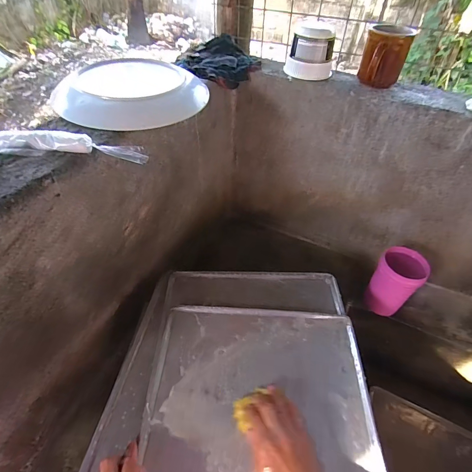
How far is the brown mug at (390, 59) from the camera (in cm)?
54.6
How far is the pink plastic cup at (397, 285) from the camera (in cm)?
65.7
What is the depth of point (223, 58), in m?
0.609
